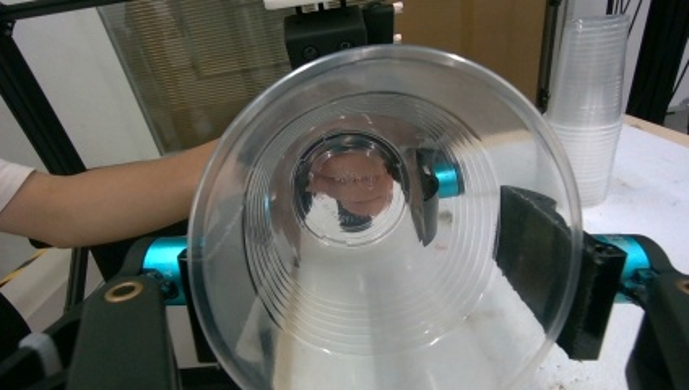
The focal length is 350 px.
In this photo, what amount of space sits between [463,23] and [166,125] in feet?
6.391

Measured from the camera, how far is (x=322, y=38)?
193 millimetres

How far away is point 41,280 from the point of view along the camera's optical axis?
4.800 feet

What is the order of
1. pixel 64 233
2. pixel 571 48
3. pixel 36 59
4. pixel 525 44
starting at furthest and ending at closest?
pixel 36 59 > pixel 525 44 > pixel 64 233 > pixel 571 48

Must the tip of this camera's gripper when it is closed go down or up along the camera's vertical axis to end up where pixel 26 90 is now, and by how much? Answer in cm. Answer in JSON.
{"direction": "up", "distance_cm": 33.6}

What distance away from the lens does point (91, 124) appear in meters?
2.312

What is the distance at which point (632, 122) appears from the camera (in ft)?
1.876

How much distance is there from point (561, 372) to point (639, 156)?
359 millimetres

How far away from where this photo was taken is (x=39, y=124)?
1.148 m

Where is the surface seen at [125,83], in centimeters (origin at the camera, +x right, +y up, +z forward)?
(-139.6, 71.1, 224.7)

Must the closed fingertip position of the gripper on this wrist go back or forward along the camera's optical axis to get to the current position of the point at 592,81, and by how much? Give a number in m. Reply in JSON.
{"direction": "forward", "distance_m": 0.218}

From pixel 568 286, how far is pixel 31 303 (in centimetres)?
183.4

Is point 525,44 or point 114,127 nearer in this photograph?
point 525,44

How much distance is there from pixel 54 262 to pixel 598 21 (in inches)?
79.23

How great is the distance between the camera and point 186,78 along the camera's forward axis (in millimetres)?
2278

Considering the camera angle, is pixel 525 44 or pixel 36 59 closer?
pixel 525 44

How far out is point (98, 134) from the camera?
234.4 centimetres

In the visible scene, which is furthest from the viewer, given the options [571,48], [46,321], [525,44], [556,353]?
[525,44]

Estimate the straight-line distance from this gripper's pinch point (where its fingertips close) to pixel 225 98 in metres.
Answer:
2.480

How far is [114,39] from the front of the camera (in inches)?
83.29

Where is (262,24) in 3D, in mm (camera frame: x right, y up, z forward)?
(-511, 1063, 2206)

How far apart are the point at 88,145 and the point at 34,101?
56.17 inches

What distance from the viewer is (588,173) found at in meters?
0.356

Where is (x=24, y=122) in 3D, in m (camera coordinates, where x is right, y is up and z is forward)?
(-1.031, 0.233, 1.135)

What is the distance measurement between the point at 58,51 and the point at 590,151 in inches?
108.39

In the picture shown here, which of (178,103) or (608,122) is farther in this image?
(178,103)

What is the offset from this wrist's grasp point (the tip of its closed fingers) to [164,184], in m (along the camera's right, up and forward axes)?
(-0.195, 0.017, 0.255)
